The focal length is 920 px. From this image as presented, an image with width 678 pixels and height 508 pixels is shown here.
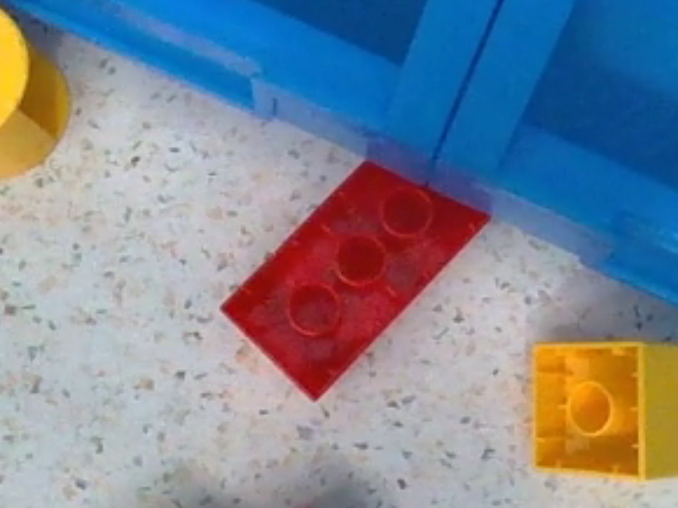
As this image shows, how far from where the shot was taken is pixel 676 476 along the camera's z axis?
8.28 inches

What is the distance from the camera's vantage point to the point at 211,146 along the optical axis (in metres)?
0.25

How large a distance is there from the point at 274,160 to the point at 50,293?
0.07 metres

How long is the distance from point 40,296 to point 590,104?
0.504 ft

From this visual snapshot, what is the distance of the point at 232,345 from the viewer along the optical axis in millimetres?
239

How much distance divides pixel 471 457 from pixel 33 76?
145 mm

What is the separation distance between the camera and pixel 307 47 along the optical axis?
0.19 meters

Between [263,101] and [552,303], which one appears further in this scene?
[552,303]

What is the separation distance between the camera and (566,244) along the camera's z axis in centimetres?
20.5

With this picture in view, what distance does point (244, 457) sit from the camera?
0.23 metres

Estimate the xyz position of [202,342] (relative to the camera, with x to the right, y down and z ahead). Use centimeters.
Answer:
(-3.5, 2.3, 23.9)

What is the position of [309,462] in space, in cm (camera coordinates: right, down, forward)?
(-0.7, 5.3, 23.4)

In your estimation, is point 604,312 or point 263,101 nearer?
point 263,101

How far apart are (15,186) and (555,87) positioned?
0.480 feet

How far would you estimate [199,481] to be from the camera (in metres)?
0.23

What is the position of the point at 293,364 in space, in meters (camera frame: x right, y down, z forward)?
(-0.010, 0.026, 0.217)

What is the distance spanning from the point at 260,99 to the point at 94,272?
0.233ft

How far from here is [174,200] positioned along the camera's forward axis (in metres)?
0.24

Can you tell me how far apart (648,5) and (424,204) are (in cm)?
9.0

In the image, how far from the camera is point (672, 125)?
241 mm
